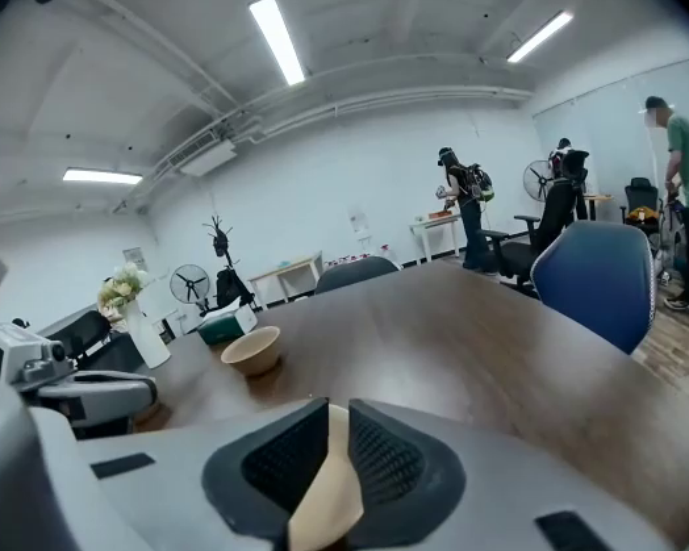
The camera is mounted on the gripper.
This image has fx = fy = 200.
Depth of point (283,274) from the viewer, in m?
3.448 m
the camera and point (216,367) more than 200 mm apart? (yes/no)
Yes
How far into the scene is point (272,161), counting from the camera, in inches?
119.3 in
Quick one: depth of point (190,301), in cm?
310.0 cm
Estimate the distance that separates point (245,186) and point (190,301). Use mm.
2328 mm
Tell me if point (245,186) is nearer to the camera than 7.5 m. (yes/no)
Yes
